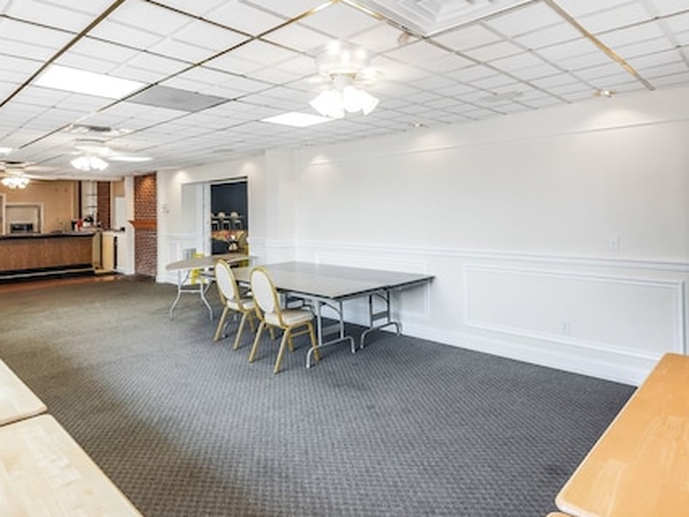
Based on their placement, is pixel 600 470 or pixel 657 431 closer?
pixel 600 470

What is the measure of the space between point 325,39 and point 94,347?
431 cm

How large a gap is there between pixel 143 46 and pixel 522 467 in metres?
3.24

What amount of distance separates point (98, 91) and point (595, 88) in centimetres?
384

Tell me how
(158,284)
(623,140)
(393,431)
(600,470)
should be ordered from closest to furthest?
1. (600,470)
2. (393,431)
3. (623,140)
4. (158,284)

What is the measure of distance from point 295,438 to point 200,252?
6.89 metres

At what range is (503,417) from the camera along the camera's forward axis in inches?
131

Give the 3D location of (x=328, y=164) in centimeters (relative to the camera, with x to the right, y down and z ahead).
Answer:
(-21, -129, 645)

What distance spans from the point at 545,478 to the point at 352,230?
4.14 m

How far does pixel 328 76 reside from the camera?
3.23 metres

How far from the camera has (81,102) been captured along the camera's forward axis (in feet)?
12.9

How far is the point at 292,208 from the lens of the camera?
695 cm

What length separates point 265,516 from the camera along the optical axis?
226 cm

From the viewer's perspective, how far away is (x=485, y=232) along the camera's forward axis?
16.0ft

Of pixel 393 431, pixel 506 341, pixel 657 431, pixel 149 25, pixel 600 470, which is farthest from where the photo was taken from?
pixel 506 341

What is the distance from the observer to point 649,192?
379 cm

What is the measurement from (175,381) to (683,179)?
4520 millimetres

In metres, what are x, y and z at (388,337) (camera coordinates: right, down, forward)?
(0.52, 0.94, 5.45)

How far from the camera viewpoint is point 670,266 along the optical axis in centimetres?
371

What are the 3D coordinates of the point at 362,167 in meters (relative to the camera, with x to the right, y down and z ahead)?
(0.24, -1.17, 6.03)

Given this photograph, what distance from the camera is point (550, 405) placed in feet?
11.5

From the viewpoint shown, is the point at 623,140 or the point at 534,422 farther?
the point at 623,140
